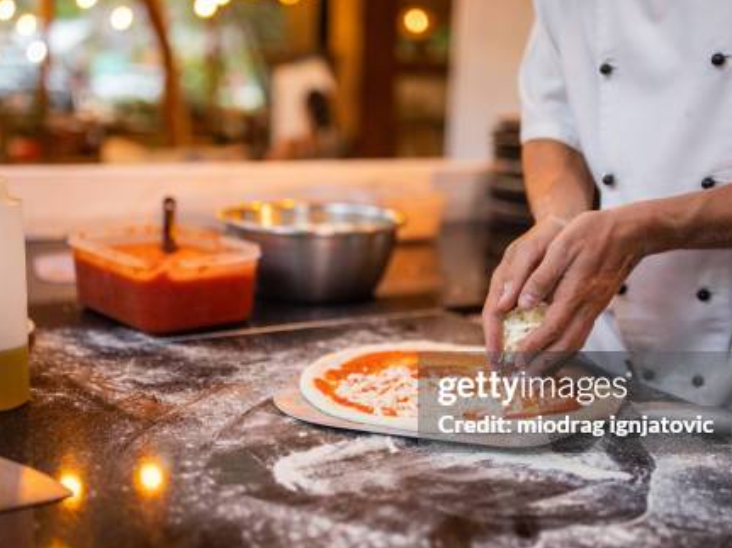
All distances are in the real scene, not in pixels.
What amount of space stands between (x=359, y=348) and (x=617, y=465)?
567mm

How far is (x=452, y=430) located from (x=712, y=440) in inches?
14.1

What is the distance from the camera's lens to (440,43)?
28.5 feet

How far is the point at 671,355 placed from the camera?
5.43ft

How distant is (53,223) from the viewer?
8.35ft

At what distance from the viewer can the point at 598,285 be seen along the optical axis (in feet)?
4.30

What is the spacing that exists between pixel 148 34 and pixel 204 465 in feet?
33.7

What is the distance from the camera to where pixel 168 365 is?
62.1 inches

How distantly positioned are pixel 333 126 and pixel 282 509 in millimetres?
5804

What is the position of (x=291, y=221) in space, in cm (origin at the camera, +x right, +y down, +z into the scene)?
(-18, -13, 239)

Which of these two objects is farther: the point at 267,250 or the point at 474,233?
the point at 474,233

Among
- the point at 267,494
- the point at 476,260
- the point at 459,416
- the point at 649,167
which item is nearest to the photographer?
the point at 267,494

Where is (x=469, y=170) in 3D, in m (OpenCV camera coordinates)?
(0.34, -0.34, 3.24)

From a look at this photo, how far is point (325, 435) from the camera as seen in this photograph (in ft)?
4.20

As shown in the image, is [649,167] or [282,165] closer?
[649,167]

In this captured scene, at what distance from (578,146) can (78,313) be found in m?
1.01

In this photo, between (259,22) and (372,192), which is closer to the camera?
(372,192)

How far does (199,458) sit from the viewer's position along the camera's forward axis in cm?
118

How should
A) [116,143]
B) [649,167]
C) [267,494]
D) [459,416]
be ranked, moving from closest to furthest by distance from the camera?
1. [267,494]
2. [459,416]
3. [649,167]
4. [116,143]

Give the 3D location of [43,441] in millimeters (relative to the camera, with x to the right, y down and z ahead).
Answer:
(-406, 212, 1210)

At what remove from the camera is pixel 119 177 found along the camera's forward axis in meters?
2.58

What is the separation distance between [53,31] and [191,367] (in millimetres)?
9427

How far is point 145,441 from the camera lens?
4.02 feet
